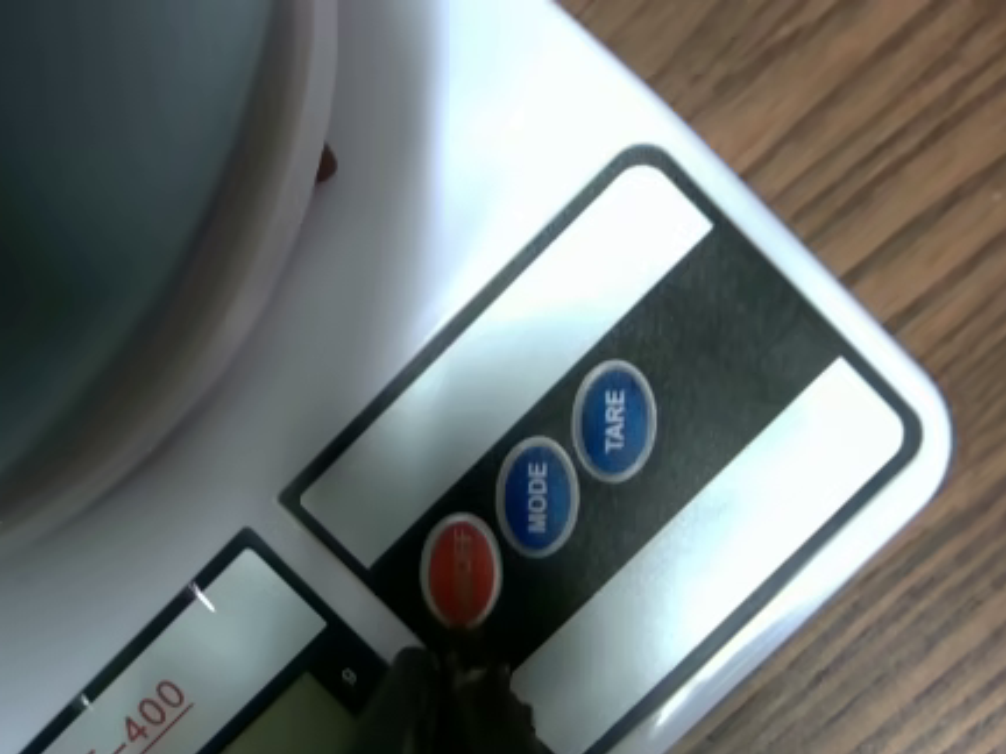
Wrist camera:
[request] distance from the blue MODE button at 525,494 to the display at 241,722? Give it in cm. Format: JSON
[reply] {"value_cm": 5.1}
[request] Measure the straight-line distance from the red button at 459,571 to the TARE button at 615,420. Give it in cm. Format: JSON
[reply] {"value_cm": 2.9}
[request] Along the viewing direction, how far away is the display at 241,722? Give it in cm. Format: JSON
[reply] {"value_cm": 10.4}
